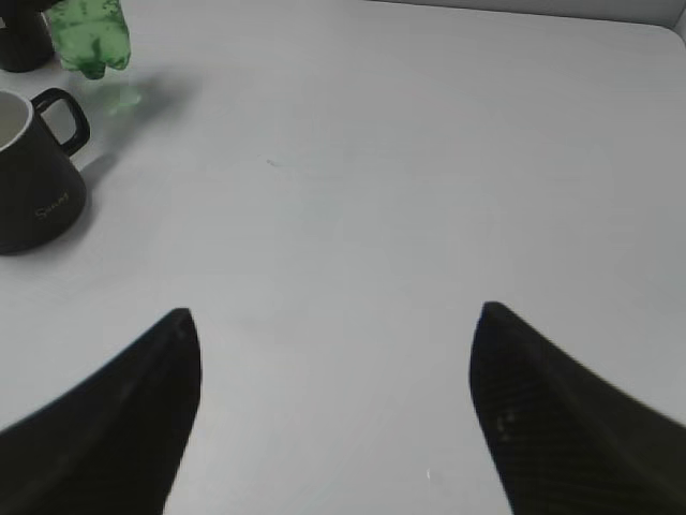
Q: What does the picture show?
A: A mostly bare white tabletop with a dark mug and the base of a green see-through bottle at the upper left, and two black gripper fingers in the foreground.
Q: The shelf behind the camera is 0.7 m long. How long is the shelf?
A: The shelf is 0.7 m long.
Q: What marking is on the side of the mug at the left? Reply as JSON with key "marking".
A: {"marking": "small cursive lettering"}
Q: can u tell if the mug at column 38, row 177 is left or right of gripper
A: left
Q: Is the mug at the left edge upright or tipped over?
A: Upright
Q: How far is the mug at column 38, row 177 beyond where the jaws currently end, along the gripper axis? Roughly is fine. Don't use digits.
A: twenty-six centimetres
